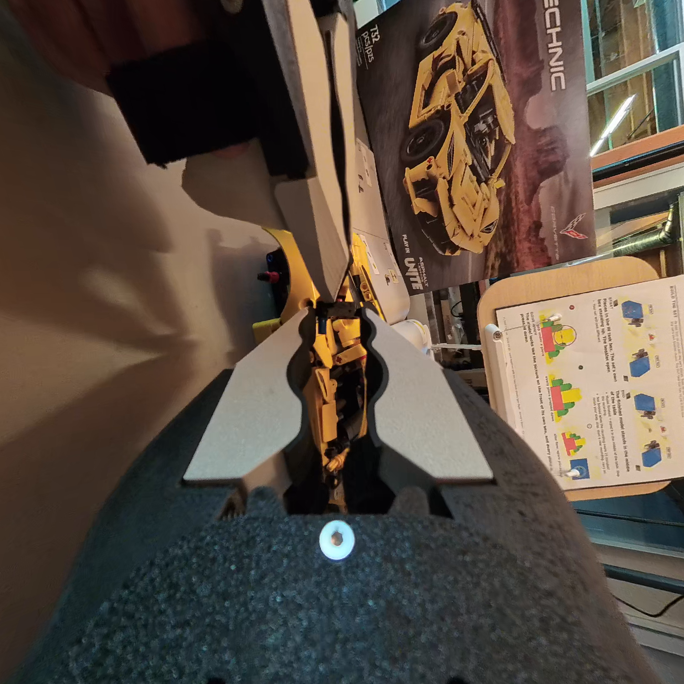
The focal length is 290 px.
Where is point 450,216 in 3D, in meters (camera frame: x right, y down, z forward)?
(0.164, -0.189, 0.433)

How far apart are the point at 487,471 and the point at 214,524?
57 millimetres

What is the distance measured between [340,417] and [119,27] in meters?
0.200

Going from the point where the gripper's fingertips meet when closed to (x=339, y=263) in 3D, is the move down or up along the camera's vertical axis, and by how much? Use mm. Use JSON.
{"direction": "up", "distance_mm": 19}

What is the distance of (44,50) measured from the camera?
9.8 centimetres

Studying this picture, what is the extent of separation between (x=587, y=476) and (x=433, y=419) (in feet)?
1.680

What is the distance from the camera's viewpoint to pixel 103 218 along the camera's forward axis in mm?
128

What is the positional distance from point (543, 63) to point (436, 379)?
47.9 centimetres

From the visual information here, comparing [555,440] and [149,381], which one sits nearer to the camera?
[149,381]

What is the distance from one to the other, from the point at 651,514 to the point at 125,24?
5.316m

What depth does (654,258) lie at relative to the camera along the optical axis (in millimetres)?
3963

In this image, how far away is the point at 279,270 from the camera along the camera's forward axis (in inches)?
8.02

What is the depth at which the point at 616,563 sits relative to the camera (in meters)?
3.388

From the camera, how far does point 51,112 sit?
116mm

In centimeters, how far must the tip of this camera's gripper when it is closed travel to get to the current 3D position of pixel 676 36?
461.0

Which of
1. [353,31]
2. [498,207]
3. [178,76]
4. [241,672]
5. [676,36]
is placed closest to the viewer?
[241,672]

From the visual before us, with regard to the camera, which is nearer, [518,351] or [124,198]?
[124,198]

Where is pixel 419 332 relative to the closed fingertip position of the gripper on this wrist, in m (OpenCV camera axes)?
(0.115, 0.001, 0.271)

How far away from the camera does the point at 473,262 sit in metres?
0.443

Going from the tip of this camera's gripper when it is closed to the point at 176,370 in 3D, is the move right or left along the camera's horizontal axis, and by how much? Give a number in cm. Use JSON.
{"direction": "left", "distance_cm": 8.4}

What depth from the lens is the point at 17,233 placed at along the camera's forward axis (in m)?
0.104

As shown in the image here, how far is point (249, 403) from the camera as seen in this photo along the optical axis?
0.269ft

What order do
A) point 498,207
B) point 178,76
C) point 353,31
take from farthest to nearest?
point 498,207
point 353,31
point 178,76

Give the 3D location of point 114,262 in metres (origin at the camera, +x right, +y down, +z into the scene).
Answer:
(-0.102, -0.036, 0.129)

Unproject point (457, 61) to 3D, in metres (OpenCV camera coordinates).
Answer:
(0.149, -0.363, 0.372)

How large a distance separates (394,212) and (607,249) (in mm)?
4910

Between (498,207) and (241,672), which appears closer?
(241,672)
